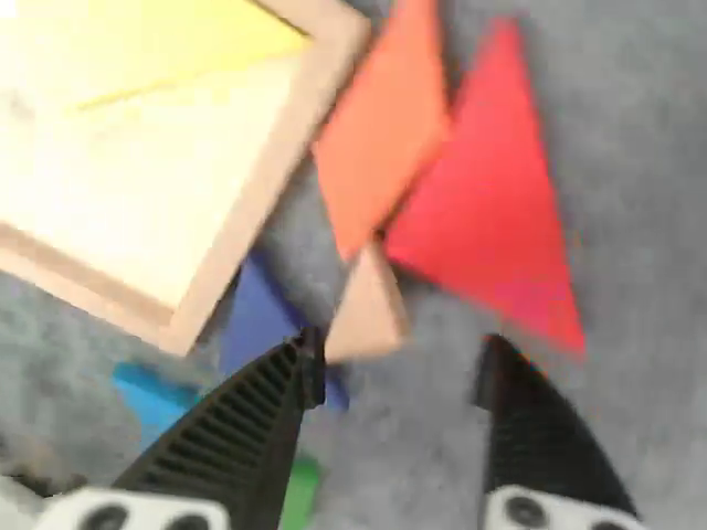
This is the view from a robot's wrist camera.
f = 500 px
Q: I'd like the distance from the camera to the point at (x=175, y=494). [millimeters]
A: 78
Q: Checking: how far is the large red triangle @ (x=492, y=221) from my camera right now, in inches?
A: 5.6
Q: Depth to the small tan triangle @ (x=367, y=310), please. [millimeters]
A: 155
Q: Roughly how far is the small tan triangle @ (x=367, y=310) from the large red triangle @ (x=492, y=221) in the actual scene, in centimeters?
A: 4.6
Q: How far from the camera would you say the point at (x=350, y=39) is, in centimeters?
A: 12.4
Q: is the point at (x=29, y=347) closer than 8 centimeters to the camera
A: no
